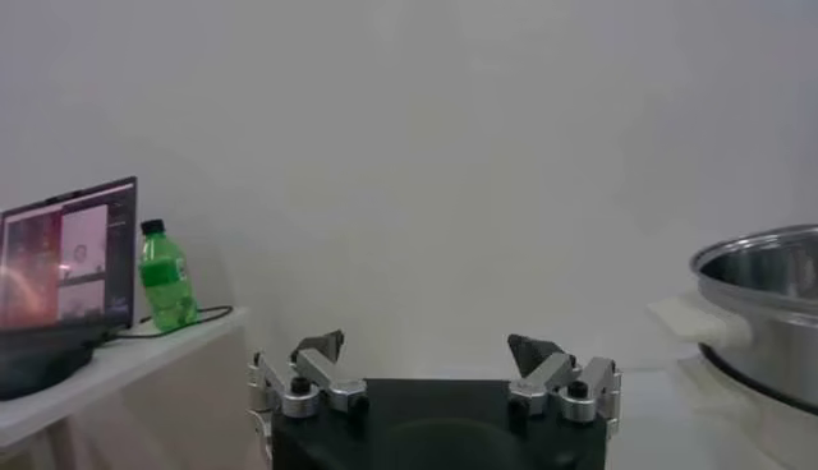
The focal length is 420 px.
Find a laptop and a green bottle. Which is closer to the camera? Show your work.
Laptop: at (67, 276), depth: about 74.0 cm
Green bottle: at (165, 276), depth: about 61.5 cm
Compare the depths: 61.5 < 74.0
Closer to the camera: green bottle
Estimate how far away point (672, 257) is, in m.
0.603
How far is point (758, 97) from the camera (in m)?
0.540
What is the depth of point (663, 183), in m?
0.591
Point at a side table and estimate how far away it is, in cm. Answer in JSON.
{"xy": [114, 364], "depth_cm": 50.3}
